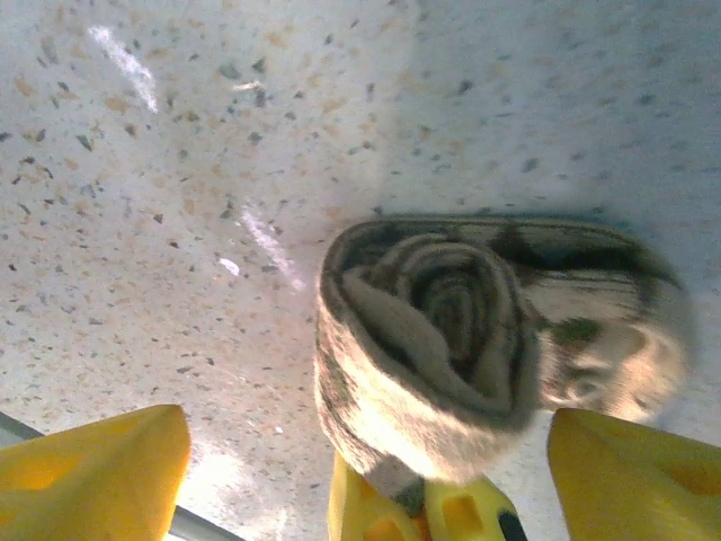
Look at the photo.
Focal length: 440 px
Question: 200 millimeters: is the surface at <474, 42> farther than that from the camera?
Answer: nope

Question: 200 millimeters: is the surface at <170, 455> farther than that from the camera?
Answer: nope

Question: 40 millimeters: is the surface at <562, 18> farther than that from the camera?
Answer: yep

Question: 60 millimeters: is the surface at <42, 186> farther than that from the camera?
Answer: yep

Question: 30 millimeters: is the surface at <661, 467> farther than that from the camera?
Answer: yep

Question: 190 millimeters: is the surface at <515, 59> farther than that from the camera?
Answer: nope

Question: Not the pixel distance, the real one: how far is the surface at <474, 42> from the surface at <170, 455>? Tell me briefly.
Answer: Around 104 millimeters, point to point.

